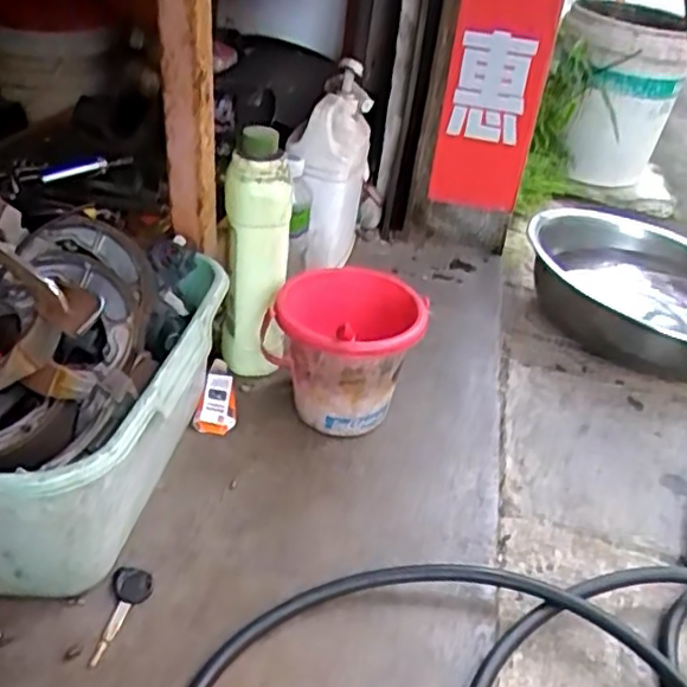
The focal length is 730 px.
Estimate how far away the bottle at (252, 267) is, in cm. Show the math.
Edge pixels: (259, 125), (255, 377)
Physical span ≈ 26.0 cm
Span in the image = √((259 − 255)² + (377 − 125)²) = 252 px
Distance from the camera = focal length × physical span / span in the image = 730 × 26.0 / 252 = 75.3 cm
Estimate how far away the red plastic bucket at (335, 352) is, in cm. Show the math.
Edge pixels: (344, 266), (344, 436)
Physical span ≈ 17.5 cm
Span in the image = 436 − 266 = 170 px
Distance from the camera = focal length × physical span / span in the image = 730 × 17.5 / 170 = 75.1 cm
